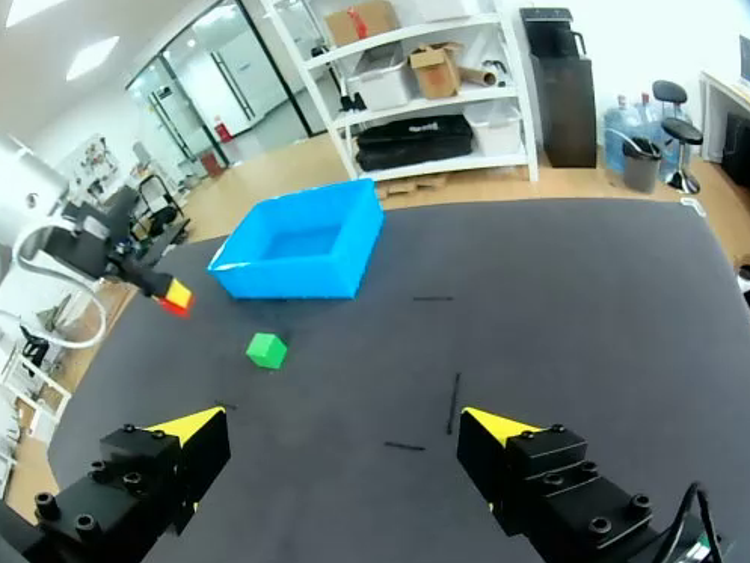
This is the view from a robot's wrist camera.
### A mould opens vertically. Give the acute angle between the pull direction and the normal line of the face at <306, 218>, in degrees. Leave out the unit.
84

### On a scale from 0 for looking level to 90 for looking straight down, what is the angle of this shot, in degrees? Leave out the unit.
42

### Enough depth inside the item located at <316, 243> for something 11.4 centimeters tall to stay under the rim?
no

